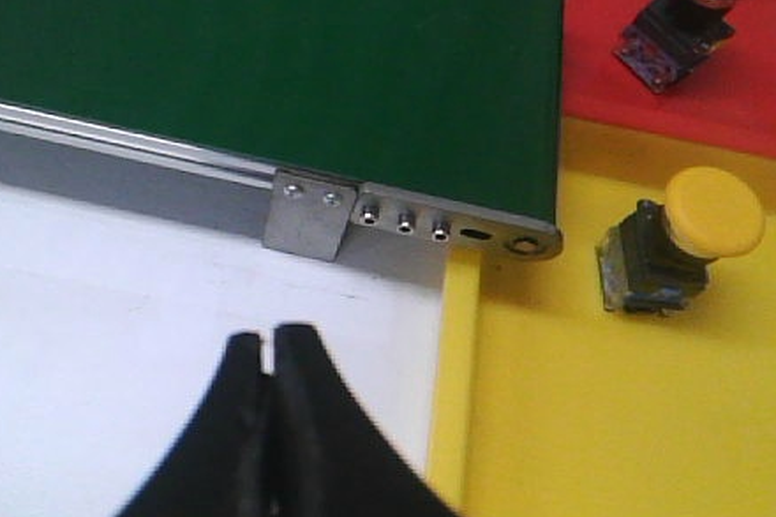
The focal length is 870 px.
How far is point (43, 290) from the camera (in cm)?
37.5
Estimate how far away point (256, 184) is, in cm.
34.7
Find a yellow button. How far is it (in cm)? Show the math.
Position in the image: (715, 214)
Opposite edges: (665, 213), (762, 213)
Apparent span = 762 - 665 = 97 px
Physical span: about 3.7 cm
Depth = focal length * physical span / apparent span = 870 * 3.7 / 97 = 33.2 cm
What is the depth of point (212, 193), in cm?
40.6
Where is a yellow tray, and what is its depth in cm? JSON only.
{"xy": [644, 457], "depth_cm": 35.8}
